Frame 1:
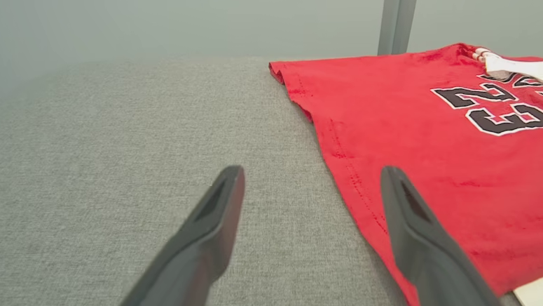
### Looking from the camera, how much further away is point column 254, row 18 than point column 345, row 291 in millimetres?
approx. 556 millimetres

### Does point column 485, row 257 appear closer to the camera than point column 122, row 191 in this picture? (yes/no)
yes

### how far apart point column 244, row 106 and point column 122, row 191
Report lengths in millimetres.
approx. 138 millimetres

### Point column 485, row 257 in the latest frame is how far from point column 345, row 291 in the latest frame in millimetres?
approx. 79 millimetres

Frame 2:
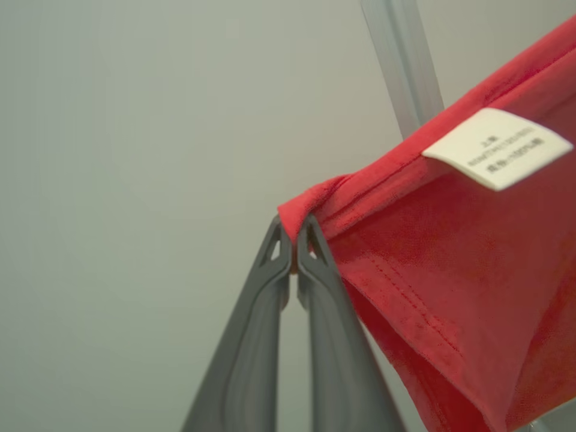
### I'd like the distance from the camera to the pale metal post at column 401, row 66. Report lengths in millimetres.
approx. 409 millimetres

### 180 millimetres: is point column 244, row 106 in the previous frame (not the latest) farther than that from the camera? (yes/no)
yes

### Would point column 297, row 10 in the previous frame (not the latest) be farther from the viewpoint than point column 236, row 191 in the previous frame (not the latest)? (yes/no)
yes

